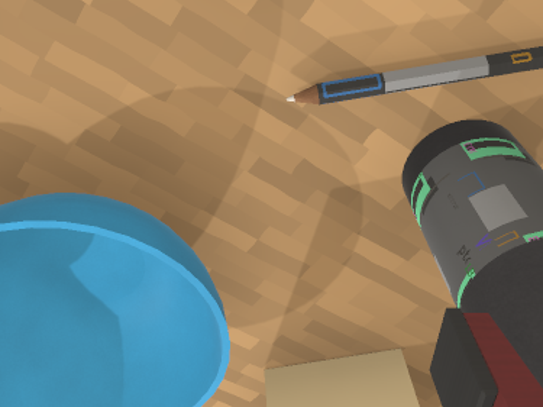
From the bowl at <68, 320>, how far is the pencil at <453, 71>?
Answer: From the bowl at <68, 320> to the pencil at <453, 71> it is 20.4 centimetres.
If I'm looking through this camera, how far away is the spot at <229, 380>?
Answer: The estimated depth of the spot at <229, 380> from the camera is 32.0 centimetres.
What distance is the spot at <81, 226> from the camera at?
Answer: Looking through the camera, the spot at <81, 226> is about 18.6 centimetres away.
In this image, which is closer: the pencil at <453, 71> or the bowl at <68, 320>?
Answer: Between the pencil at <453, 71> and the bowl at <68, 320>, the one that comes first in depth is the pencil.
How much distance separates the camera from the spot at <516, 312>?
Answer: The z-distance from the camera to the spot at <516, 312> is 16.7 centimetres.
